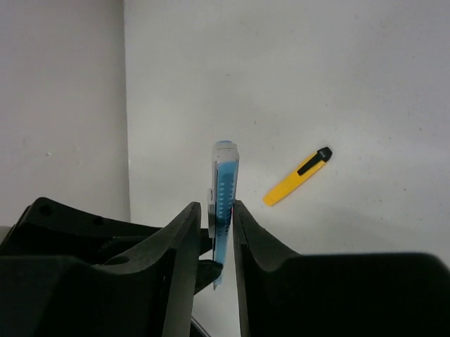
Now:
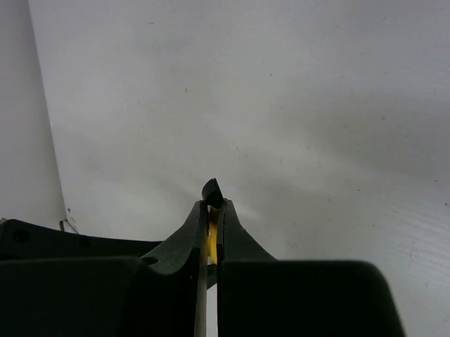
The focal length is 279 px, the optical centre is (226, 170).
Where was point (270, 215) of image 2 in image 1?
[328, 220]
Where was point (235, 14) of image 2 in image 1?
[298, 63]
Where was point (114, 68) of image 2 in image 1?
[193, 110]
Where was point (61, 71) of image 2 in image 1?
[145, 116]
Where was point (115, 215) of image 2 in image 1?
hidden
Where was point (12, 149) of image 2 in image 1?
[96, 181]
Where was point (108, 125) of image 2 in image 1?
[183, 157]
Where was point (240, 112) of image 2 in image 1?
[302, 136]
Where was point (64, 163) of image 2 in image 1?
[136, 194]
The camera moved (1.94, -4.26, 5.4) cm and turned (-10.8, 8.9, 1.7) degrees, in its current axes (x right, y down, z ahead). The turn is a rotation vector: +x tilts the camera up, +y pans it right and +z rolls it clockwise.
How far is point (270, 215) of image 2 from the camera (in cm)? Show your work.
Same point in image 1: (328, 220)
Lens distortion: small
With the camera's turn undone = (328, 220) rotated by (10.8, -8.9, -1.7) degrees = (281, 164)
Parallax in y = 164 − 215 = -51 px
Pixels from centre = 164 − 170 = -6 px
Depth = (focal length × move down − pixels from centre × move ahead) / parallax = (279 × (-4.26) − (-6) × 5.4) / (-51) = (-1188.54 − (-32.4)) / (-51) = -1156.14 / (-51) = 22.7 cm
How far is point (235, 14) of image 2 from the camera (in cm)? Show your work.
Same point in image 1: (298, 63)
Lens distortion: small
With the camera's turn undone = (298, 63) rotated by (10.8, -8.9, -1.7) degrees = (254, 0)
Parallax in x = 254 − 235 = 19 px
Pixels from centre = 254 − 226 = 28 px
Depth = (focal length × move right − pixels from centre × move ahead) / parallax = (279 × 1.94 − 28 × 5.4) / 19 = (541.26 − 151.2) / 19 = 390.06 / 19 = 20.5 cm
